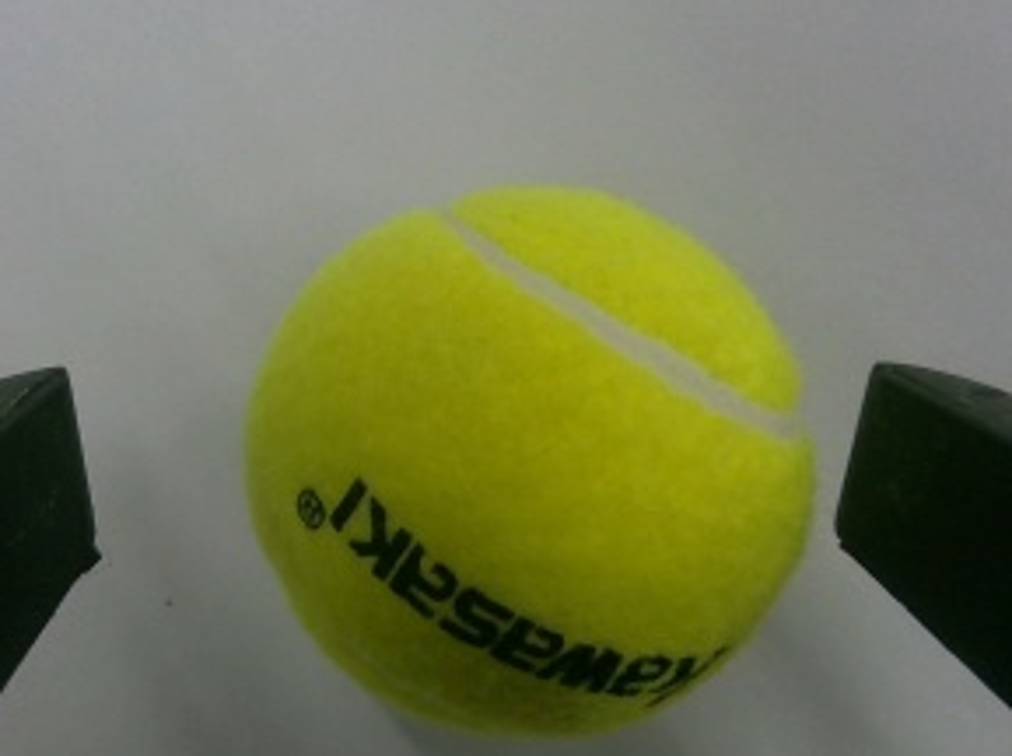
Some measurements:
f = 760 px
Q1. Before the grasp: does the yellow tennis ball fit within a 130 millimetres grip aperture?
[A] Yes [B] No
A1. A

